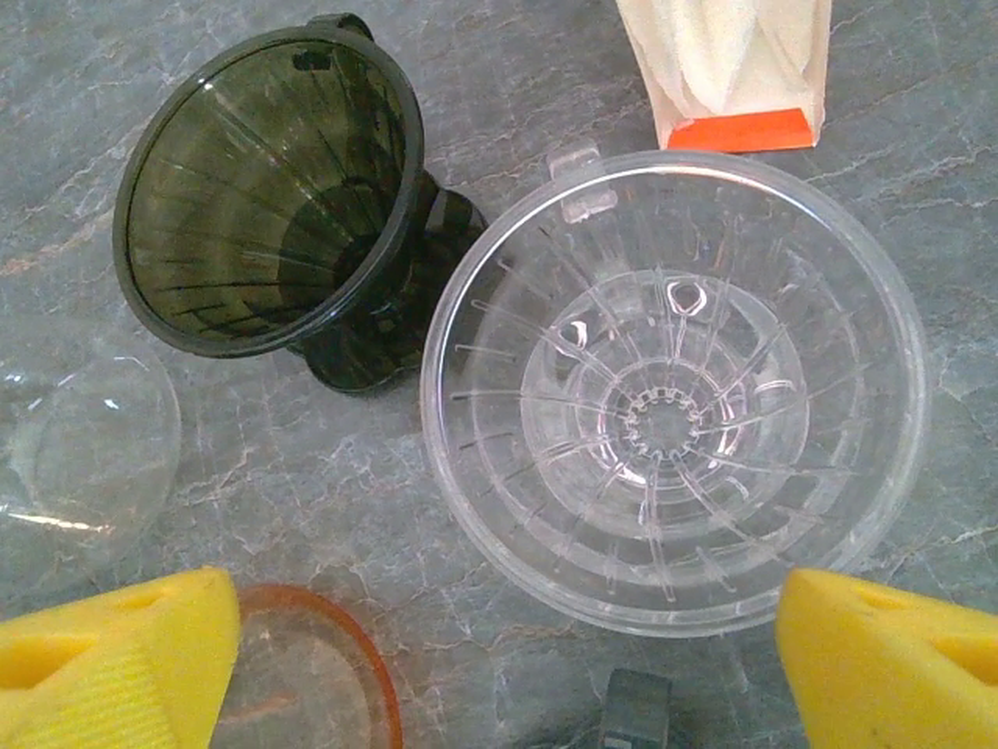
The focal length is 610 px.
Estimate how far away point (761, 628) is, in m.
0.186
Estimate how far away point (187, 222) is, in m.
0.203
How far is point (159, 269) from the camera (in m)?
0.191
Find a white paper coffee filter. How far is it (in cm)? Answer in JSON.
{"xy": [721, 47], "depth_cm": 18.2}
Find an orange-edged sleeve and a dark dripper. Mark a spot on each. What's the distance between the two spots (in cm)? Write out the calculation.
Orange-edged sleeve: at (741, 128), depth ≈ 21.8 cm
Dark dripper: at (265, 188), depth ≈ 21.6 cm
Offset in the image plane ≈ 17.2 cm
Depth offset = 21.8 - 21.6 = 0.2 cm
Total distance = sqrt(offset in the image plane^2 + depth offset^2) = sqrt(17.2^2 + 0.2^2) = 17.2 cm
